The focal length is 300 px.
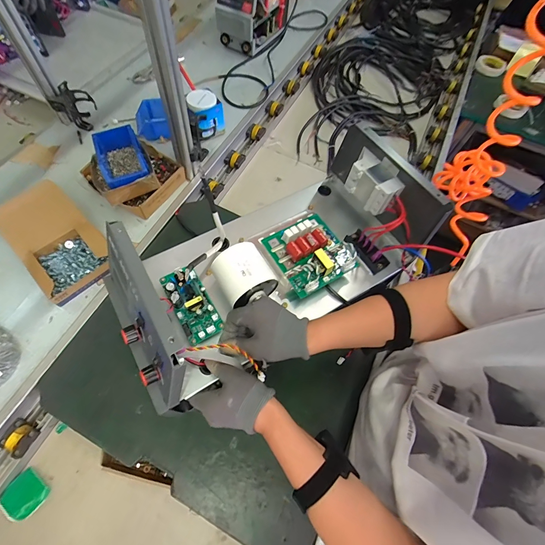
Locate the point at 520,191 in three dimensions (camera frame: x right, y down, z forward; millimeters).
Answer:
(1130, -374, 1437)

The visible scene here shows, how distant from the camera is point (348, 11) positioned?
1.554m

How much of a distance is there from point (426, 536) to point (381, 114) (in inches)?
51.62

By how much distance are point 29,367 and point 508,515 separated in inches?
30.85

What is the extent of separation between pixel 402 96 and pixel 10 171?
149.3 centimetres

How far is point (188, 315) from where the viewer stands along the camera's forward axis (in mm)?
443

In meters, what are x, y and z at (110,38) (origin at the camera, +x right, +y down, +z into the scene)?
(-0.684, -0.991, 1.221)

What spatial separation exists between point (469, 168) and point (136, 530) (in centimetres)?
95.9

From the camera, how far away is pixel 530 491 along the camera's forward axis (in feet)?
0.783

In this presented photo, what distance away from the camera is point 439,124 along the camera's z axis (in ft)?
3.963

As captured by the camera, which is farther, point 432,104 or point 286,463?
point 432,104

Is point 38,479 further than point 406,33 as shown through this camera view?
No

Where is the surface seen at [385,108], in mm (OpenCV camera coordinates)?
(475, -699, 1292)

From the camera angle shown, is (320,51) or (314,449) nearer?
(314,449)

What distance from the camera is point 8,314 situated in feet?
2.182

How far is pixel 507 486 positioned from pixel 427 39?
2.020m

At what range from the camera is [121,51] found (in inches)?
46.08

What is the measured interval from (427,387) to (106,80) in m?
1.405

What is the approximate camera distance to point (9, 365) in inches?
23.73

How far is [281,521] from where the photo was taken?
54.8 cm

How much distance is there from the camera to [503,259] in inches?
13.70

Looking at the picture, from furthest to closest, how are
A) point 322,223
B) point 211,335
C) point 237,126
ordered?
point 237,126
point 322,223
point 211,335

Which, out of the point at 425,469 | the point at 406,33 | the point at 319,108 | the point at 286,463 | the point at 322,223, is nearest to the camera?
the point at 425,469
